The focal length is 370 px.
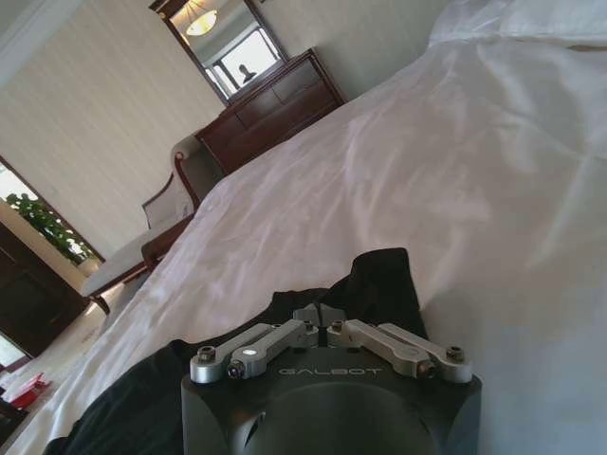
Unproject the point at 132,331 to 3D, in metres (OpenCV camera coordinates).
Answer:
(-0.318, 0.192, 0.704)

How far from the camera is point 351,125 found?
990 millimetres

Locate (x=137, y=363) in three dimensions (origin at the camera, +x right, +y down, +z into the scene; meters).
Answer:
(-0.227, 0.187, 0.519)

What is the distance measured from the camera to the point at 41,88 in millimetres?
3491

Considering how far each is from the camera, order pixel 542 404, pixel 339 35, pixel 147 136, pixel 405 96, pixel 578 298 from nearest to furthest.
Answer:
pixel 542 404 → pixel 578 298 → pixel 405 96 → pixel 339 35 → pixel 147 136

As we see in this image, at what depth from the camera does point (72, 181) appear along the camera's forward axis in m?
3.922

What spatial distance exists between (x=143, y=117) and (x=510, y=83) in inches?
140.92

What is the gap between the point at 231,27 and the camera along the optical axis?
10.081 ft

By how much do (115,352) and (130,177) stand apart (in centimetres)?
355.7

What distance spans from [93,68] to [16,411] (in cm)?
291.7

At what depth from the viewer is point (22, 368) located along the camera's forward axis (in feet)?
13.525

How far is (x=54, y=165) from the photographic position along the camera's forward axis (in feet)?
12.643

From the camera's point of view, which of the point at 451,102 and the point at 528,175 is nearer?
the point at 528,175

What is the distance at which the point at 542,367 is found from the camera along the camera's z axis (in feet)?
0.705

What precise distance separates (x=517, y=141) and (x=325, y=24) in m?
3.034

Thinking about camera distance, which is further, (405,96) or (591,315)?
(405,96)

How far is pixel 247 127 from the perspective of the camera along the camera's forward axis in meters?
3.003
